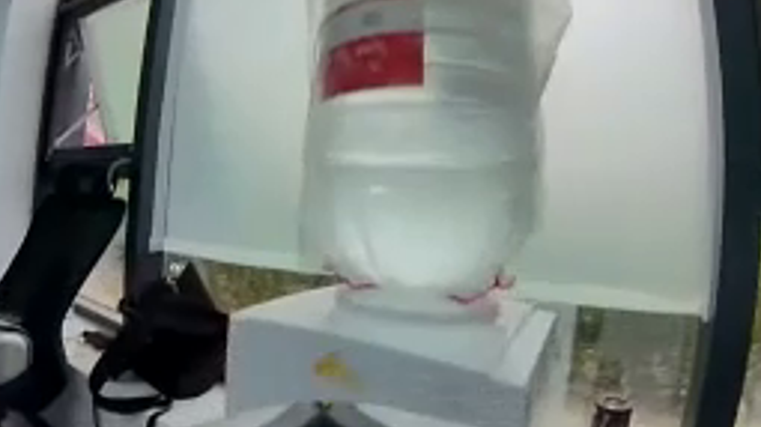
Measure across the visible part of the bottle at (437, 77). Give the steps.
Actual span ≈ 22.9 cm
Edges: (313, 76), (546, 78)
Span in the image = √((546 - 313)² + (78 - 76)²) = 233 px
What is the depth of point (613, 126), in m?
0.821
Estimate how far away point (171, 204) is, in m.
1.521
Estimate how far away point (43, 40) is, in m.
1.967
